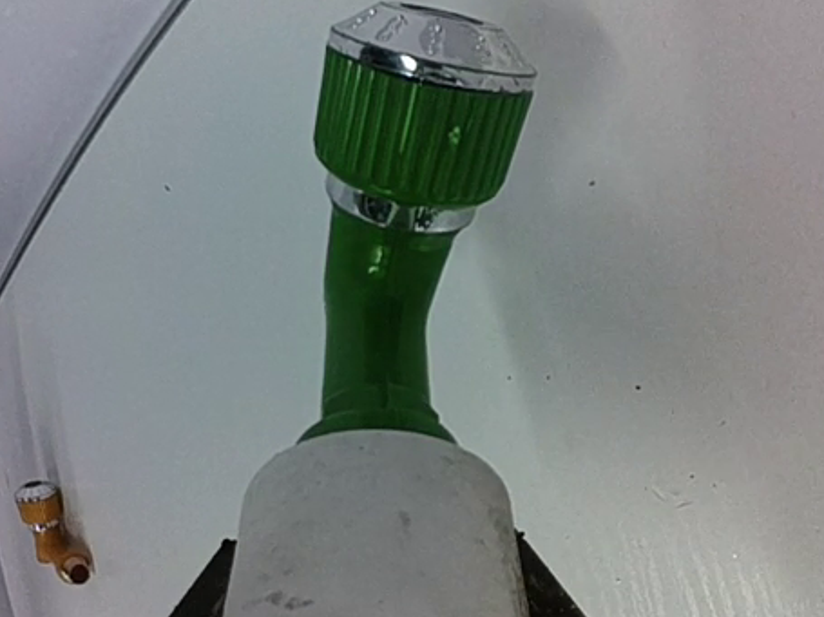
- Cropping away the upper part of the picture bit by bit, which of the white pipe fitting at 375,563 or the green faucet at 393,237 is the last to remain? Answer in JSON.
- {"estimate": "the white pipe fitting"}
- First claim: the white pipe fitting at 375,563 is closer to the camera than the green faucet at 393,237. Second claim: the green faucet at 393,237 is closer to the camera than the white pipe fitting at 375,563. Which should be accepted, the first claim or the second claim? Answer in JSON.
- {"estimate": "the first claim"}
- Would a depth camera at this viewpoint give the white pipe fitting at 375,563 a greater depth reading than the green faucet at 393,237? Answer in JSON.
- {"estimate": "no"}
